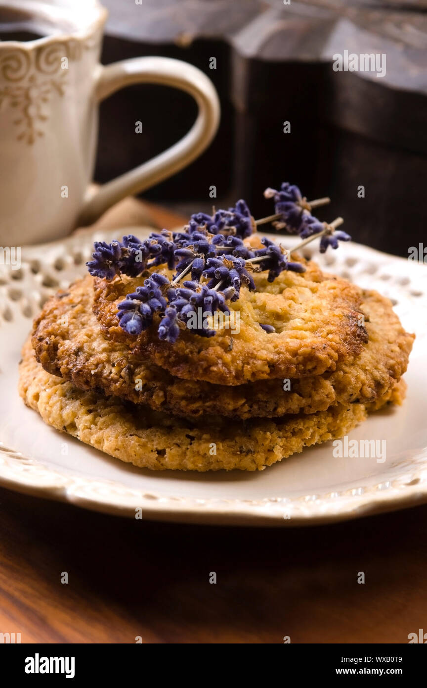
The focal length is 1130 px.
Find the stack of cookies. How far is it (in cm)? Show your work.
Position in the image: (220, 375)
Edge pixels: (19, 384), (406, 359)
Size in the image = sqrt((406 - 19)^2 + (384 - 359)^2) = 388 px
Actual size: about 8.7 cm
Depth = focal length * actual size / size in the image = 1130 * 8.7 / 388 = 25.3 cm
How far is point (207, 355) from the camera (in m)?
0.240
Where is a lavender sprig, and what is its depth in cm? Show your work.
Position in the image: (208, 263)
Edge pixels: (117, 306), (340, 217)
Size in the image = sqrt((340 - 117)^2 + (306 - 217)^2) = 240 px
Actual size: about 5.4 cm
Depth = focal length * actual size / size in the image = 1130 * 5.4 / 240 = 25.4 cm
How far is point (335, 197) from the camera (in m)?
0.416
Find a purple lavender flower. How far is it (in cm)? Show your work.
Position in the image: (225, 221)
Edge pixels: (189, 223), (251, 220)
Size in the image = sqrt((251 - 189)^2 + (223 - 220)^2) = 62 px
Actual size: about 1.6 cm
Depth = focal length * actual size / size in the image = 1130 * 1.6 / 62 = 29.2 cm
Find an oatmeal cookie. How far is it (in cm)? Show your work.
Position in the image: (173, 430)
Edge pixels: (24, 400), (346, 433)
Size in the image = sqrt((346 - 24)^2 + (433 - 400)^2) = 324 px
Actual size: about 7.2 cm
Depth = focal length * actual size / size in the image = 1130 * 7.2 / 324 = 25.1 cm
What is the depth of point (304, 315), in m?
0.258
